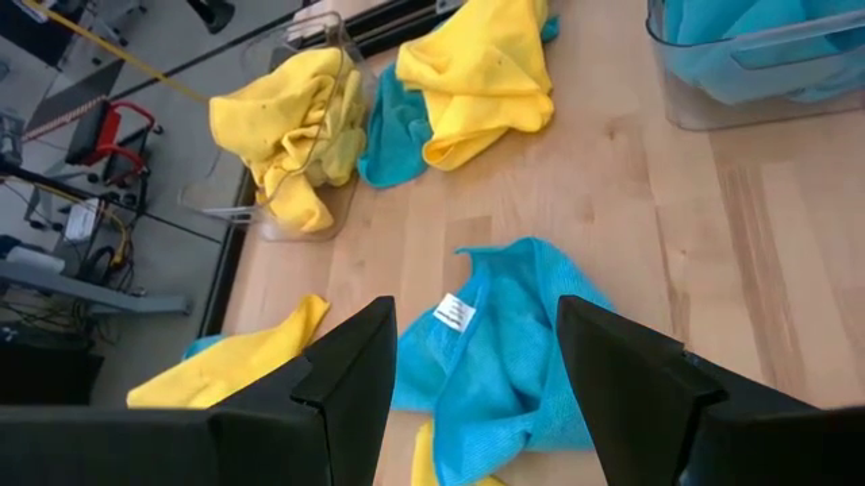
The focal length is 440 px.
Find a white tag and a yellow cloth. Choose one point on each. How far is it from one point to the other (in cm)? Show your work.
White tag: at (454, 312), depth ≈ 32.2 cm
Yellow cloth: at (245, 357), depth ≈ 42.9 cm
Gap across the image ≈ 21.0 cm
Depth gap = 42.9 - 32.2 = 10.7 cm
Straight-line distance = √(gap across the image² + depth gap²) = √(21.0² + 10.7²) = 23.6 cm
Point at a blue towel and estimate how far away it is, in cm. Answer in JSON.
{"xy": [481, 375], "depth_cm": 31.1}
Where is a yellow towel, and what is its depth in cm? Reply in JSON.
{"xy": [272, 116], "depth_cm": 46.1}
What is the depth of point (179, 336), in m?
2.010
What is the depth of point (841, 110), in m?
0.315
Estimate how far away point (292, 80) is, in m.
0.502
